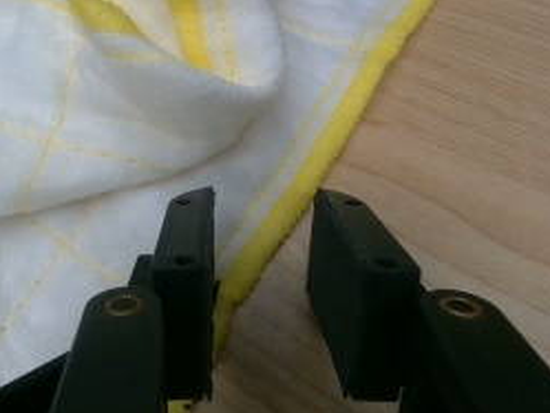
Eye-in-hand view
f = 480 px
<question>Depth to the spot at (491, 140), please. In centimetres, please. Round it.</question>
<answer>14</answer>
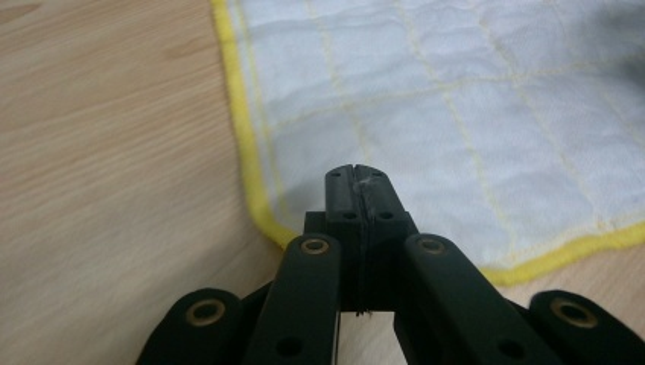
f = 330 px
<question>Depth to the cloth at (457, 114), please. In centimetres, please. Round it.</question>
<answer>15</answer>
